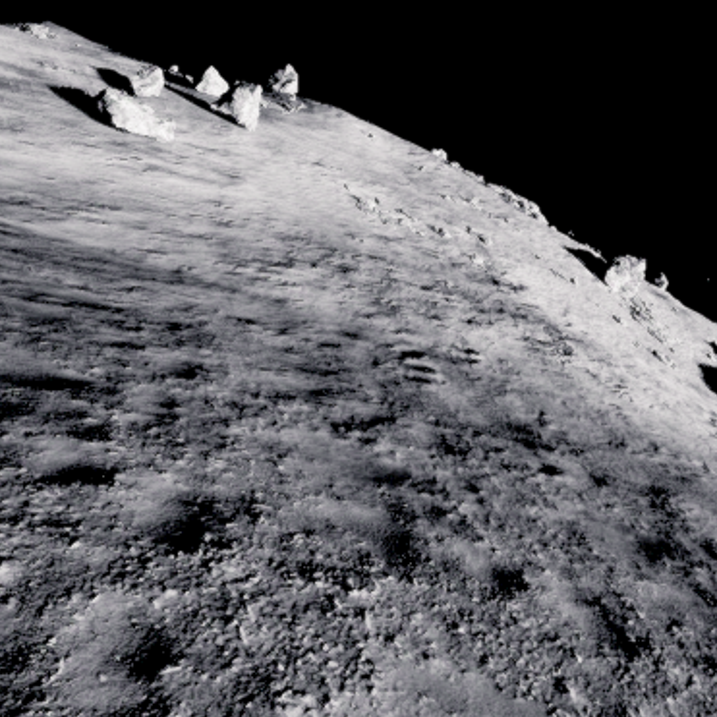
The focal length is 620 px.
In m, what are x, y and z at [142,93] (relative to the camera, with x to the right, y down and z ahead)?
(-11.65, -14.06, 32.70)

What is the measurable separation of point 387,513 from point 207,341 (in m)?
5.29

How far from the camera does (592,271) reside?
5562 cm

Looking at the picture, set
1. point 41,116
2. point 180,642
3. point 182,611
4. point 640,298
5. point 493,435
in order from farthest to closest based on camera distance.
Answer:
point 640,298, point 41,116, point 493,435, point 182,611, point 180,642

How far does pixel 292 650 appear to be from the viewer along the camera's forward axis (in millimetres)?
3795

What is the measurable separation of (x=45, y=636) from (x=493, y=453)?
8.40 metres

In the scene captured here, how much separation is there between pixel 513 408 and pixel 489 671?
33.7ft

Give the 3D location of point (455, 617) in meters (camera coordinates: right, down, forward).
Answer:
(0.76, 2.11, 5.05)

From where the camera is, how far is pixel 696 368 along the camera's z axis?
4970cm

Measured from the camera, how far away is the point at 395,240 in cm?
3286

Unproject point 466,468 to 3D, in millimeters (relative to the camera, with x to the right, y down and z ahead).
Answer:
(1493, 1602, 9121)

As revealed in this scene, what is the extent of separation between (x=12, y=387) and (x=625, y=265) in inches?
2199

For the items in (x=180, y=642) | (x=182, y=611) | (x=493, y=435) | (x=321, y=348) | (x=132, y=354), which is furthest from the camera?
(x=321, y=348)

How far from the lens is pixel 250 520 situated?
5167 millimetres

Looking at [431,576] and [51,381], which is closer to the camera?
[431,576]

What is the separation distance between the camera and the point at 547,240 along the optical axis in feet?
187

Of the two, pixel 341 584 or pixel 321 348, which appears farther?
pixel 321 348

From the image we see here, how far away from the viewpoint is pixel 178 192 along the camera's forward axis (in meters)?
23.1

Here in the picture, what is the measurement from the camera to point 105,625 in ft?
10.8

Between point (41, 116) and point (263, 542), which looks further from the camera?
point (41, 116)

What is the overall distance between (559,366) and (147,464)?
57.8 ft

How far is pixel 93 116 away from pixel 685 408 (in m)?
27.6

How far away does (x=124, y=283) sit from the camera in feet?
40.0
